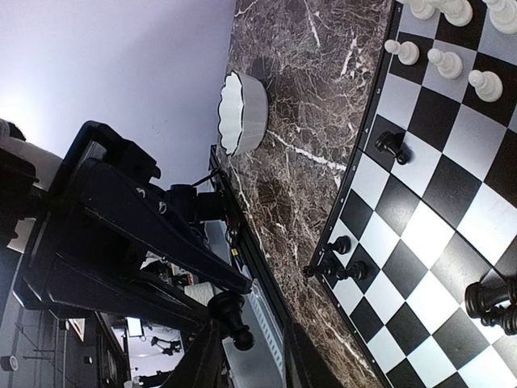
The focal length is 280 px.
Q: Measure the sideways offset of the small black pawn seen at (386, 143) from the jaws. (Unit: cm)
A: Right 9.0 centimetres.
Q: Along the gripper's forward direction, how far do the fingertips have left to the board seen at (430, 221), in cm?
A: 6.2 centimetres.
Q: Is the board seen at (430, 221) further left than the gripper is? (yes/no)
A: No.
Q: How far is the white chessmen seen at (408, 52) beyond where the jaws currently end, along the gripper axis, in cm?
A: 10.1 centimetres.
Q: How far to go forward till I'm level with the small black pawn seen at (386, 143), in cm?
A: 10.6 centimetres.
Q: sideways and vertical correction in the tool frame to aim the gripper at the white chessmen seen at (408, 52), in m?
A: Right 0.097 metres and up 0.108 metres.
